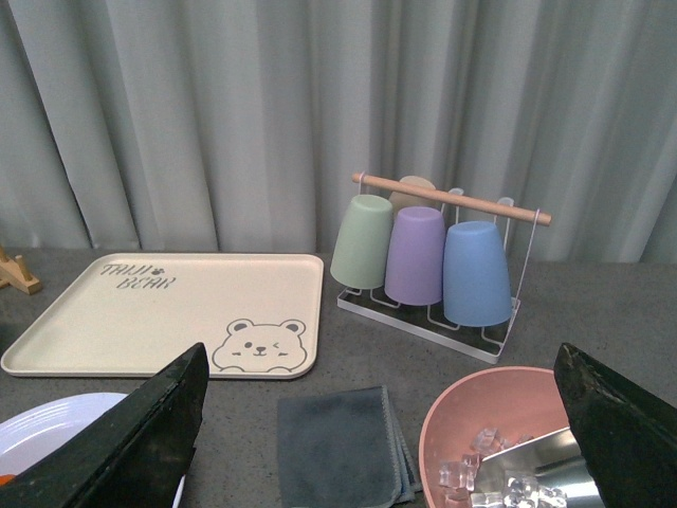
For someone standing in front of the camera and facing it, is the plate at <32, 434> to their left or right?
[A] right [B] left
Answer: [A] right
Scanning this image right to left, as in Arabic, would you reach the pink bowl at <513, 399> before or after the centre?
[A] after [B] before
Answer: [B] before
